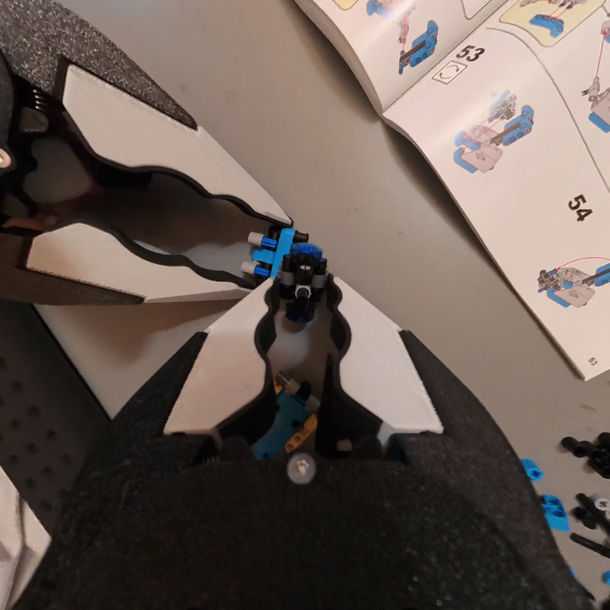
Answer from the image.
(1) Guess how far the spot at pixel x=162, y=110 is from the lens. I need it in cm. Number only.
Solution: 9.9
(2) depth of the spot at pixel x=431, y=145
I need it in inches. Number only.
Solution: 5.0
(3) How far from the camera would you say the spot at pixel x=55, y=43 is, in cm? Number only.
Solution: 8.0
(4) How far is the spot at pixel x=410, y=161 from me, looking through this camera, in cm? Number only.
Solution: 14.2
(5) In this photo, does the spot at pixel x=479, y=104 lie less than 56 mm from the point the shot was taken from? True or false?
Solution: false
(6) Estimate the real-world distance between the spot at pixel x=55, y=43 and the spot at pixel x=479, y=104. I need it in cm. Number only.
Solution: 16.7
